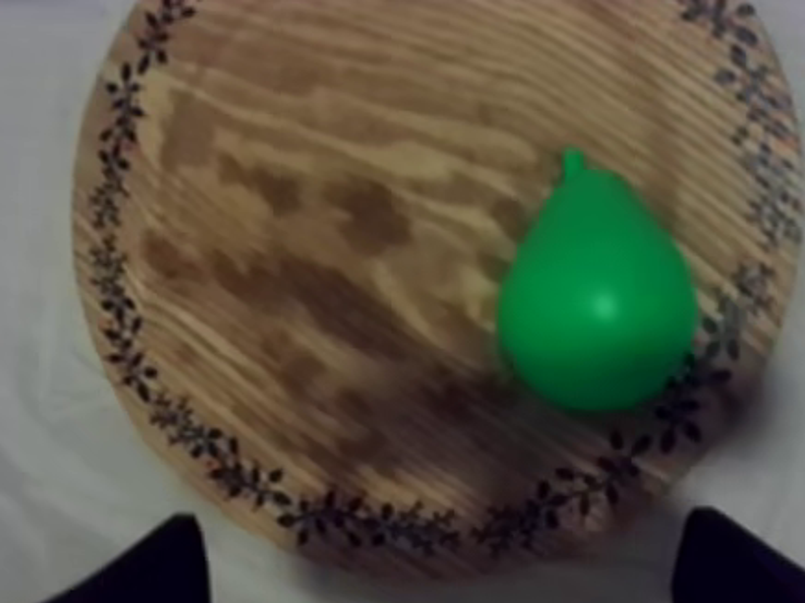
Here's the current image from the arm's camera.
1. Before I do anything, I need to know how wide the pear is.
6.8 cm
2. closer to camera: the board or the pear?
the pear
